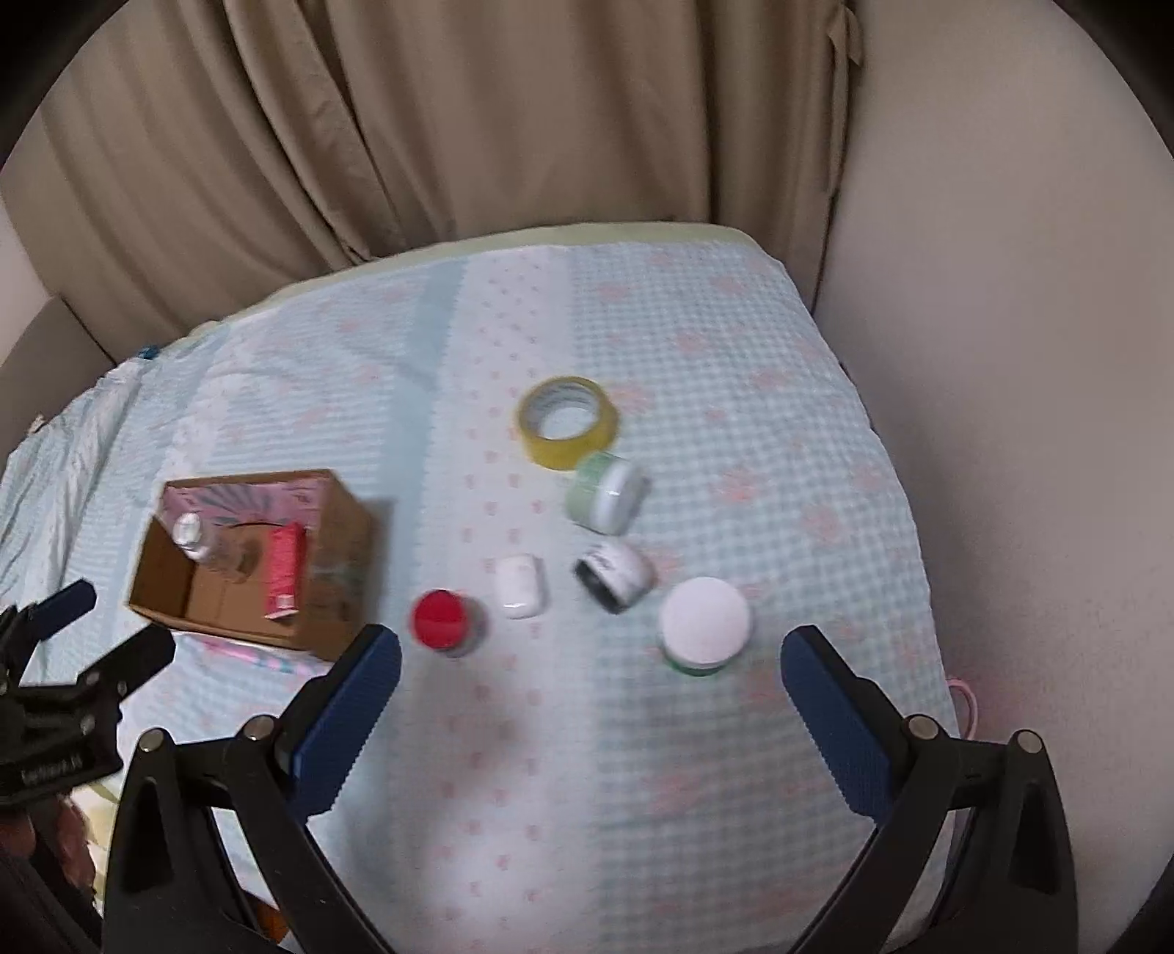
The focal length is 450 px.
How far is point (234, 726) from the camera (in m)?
0.308
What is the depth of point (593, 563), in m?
0.332
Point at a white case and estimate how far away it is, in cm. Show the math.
Pixel: (519, 585)
Edges: (515, 554), (522, 618)
Span in the image = sqrt((522 - 515)^2 + (618 - 554)^2) = 64 px
True span: about 5.4 cm
Distance = focal length * true span / span in the image = 450 * 5.4 / 64 = 38.0 cm
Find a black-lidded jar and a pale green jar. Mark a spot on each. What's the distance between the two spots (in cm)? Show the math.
Black-lidded jar: pixel (613, 577), depth: about 32.5 cm
Pale green jar: pixel (606, 490), depth: about 34.5 cm
Gap across the image: about 6.3 cm
Depth gap = 34.5 - 32.5 = 2.0 cm
Straight-line distance = sqrt(gap across the image^2 + depth gap^2) = sqrt(6.3^2 + 2.0^2) = 6.6 cm
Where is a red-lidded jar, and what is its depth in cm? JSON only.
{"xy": [445, 622], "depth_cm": 32.9}
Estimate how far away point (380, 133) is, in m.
0.555
